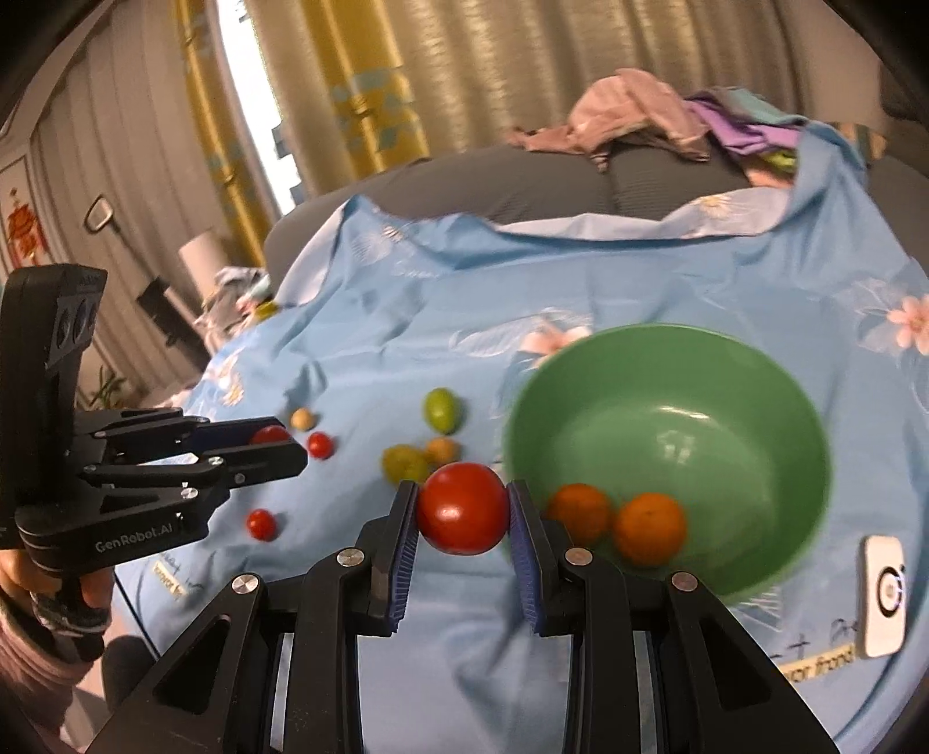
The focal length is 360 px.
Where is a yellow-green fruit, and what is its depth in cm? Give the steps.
Location: (440, 406)
Endpoints: (427, 395), (457, 426)
Span in the image = √((457 − 427)² + (426 − 395)²) = 43 px
Physical span ≈ 4.0 cm
Distance from the camera = focal length × physical span ÷ span in the image = 360 × 4.0 ÷ 43 = 33.5 cm
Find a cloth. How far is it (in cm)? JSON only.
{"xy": [414, 307], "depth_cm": 51.2}
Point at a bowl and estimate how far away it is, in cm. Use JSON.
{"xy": [682, 412], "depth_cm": 24.9}
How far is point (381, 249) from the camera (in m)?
0.63
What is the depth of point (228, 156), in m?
0.84
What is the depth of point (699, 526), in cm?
19.0
